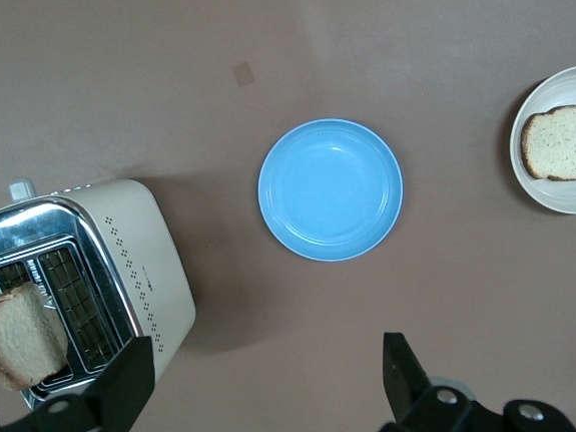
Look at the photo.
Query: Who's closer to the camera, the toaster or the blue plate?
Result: The toaster is nearer.
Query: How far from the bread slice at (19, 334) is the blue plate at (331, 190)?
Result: It comes to 0.394 metres.
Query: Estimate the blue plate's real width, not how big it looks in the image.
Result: It's about 0.198 metres across.
